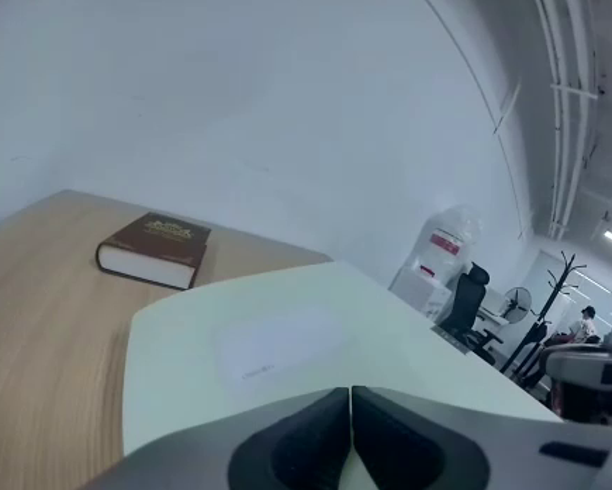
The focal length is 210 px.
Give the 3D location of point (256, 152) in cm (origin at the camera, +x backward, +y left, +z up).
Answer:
(-71.3, 17.0, 31.3)

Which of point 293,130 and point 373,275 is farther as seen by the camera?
point 373,275

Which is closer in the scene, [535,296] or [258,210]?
[258,210]

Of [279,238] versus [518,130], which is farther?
[518,130]

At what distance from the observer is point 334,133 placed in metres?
0.789

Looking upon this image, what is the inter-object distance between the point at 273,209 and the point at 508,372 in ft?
14.046

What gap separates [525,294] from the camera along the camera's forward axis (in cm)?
256.9

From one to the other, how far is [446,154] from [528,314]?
13.432ft

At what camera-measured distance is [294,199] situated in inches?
32.76

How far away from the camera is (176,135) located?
593 millimetres

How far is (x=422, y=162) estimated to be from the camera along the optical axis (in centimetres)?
101.8

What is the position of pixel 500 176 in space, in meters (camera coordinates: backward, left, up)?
(-1.437, -1.710, 0.704)

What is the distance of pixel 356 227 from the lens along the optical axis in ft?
3.298

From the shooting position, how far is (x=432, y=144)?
3.269 feet

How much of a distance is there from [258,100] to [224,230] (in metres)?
0.435

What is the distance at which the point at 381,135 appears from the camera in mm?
869

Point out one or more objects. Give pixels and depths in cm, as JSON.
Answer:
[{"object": "book", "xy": [154, 249], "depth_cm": 32.2}]

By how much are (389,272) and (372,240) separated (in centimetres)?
30.6
